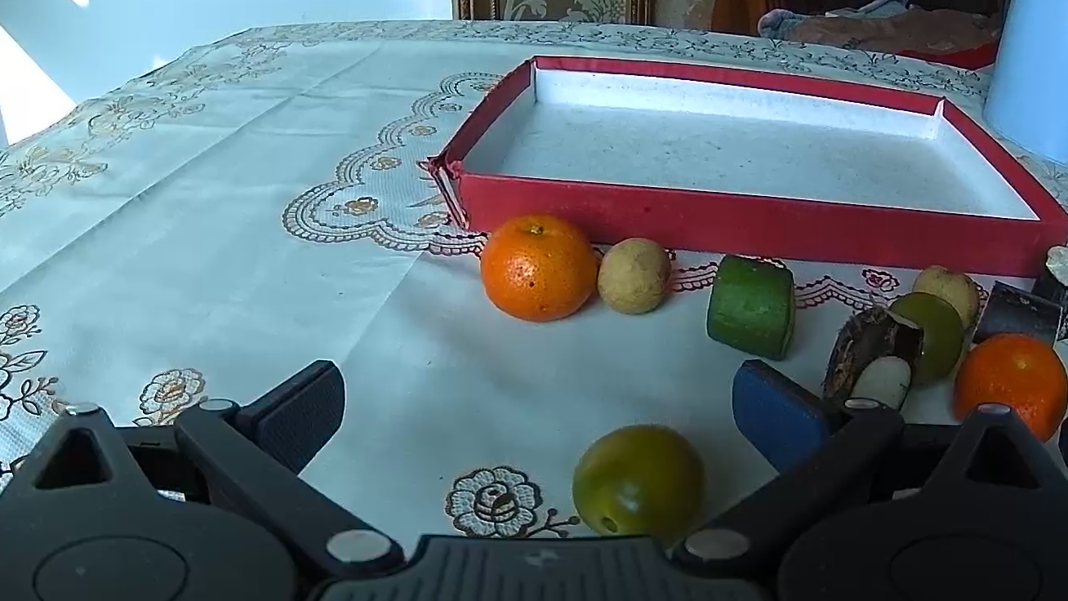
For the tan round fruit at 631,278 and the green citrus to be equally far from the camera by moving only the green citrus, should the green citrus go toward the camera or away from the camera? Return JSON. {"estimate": "away from the camera"}
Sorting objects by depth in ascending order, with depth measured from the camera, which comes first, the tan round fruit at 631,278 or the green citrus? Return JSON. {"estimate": "the green citrus"}
